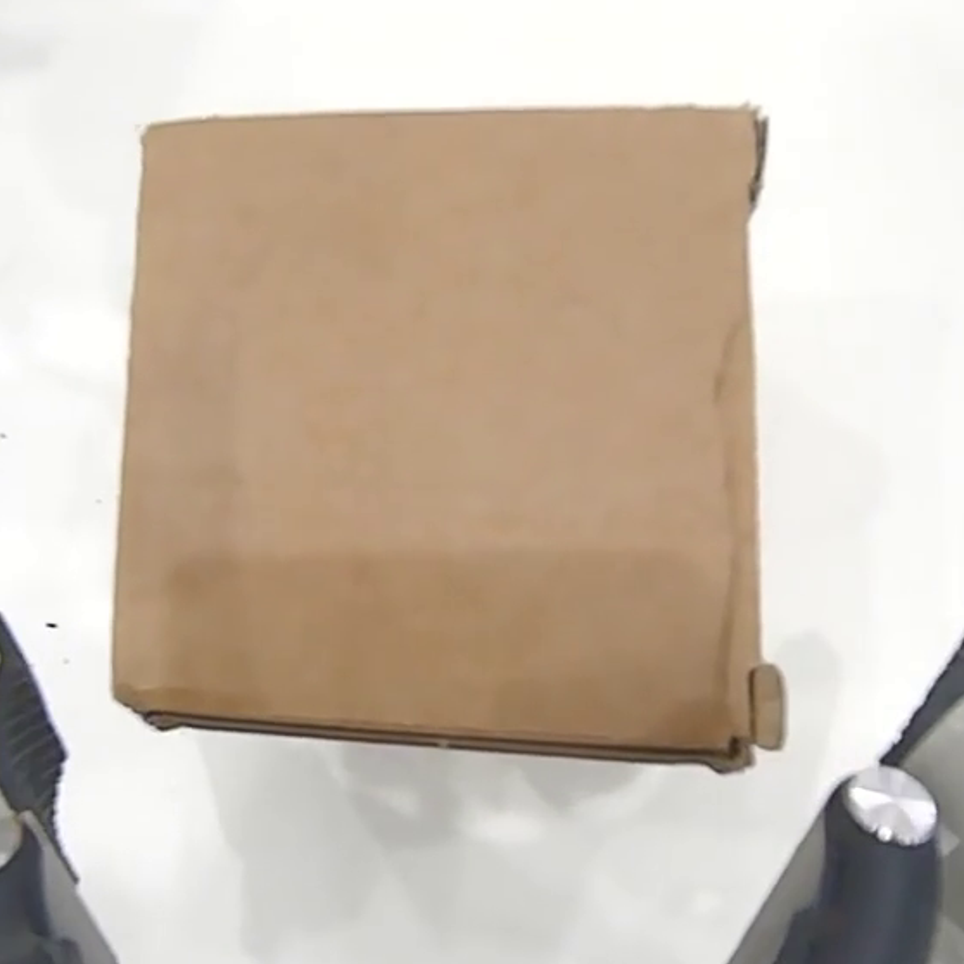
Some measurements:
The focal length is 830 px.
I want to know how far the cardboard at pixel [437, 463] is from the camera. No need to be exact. 10 cm
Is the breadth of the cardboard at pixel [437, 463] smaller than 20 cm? yes
